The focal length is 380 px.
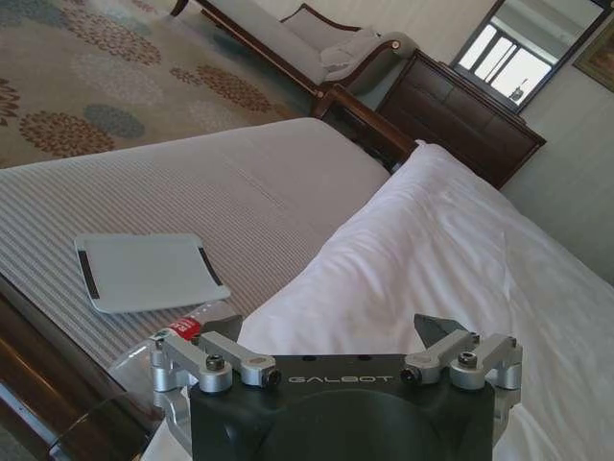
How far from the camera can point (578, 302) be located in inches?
39.26

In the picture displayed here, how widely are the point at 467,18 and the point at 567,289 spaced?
281.1 cm

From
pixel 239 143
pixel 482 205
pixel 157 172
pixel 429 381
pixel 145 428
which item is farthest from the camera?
pixel 482 205

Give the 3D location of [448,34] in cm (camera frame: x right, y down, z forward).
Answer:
(114.9, -166.1, 310.3)

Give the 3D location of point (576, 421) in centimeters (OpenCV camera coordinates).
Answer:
(39.4, 27.4, 55.6)

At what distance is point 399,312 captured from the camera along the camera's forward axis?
1.714 feet

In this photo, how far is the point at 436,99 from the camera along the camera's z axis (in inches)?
112.93

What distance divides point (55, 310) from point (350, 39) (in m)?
3.249

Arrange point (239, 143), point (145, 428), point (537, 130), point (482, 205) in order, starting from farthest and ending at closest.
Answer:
point (537, 130), point (482, 205), point (239, 143), point (145, 428)

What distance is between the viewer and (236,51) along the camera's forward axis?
3438 mm

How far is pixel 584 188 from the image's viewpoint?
308.1cm

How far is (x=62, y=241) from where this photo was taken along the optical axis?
518 mm

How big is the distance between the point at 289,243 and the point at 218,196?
18.0 cm

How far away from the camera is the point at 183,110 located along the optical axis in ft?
6.643

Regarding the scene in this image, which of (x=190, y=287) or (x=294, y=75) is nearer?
(x=190, y=287)

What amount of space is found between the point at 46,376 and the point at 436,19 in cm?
362.4

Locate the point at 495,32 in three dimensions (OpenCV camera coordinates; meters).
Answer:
(1.462, -1.595, 2.949)

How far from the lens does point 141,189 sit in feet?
2.257

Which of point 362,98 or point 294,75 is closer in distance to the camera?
point 294,75

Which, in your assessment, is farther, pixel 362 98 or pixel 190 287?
pixel 362 98

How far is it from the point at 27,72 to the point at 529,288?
195.1cm

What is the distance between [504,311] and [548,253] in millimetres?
674

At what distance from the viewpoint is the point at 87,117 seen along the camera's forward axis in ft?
5.006
